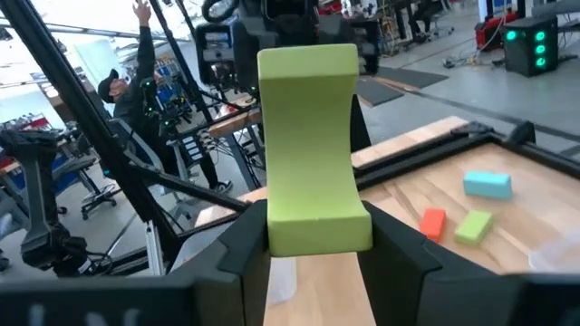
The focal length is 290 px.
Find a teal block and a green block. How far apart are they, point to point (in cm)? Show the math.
Teal block: at (488, 185), depth ~ 45.6 cm
Green block: at (319, 217), depth ~ 8.4 cm
Offset across the image ~ 30.9 cm
Depth offset = 45.6 - 8.4 = 37.2 cm
Total distance = sqrt(offset across the image**2 + depth offset**2) = sqrt(30.9**2 + 37.2**2) = 48.4 cm
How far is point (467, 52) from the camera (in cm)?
414.4
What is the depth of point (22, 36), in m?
0.474
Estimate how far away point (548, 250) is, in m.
0.352
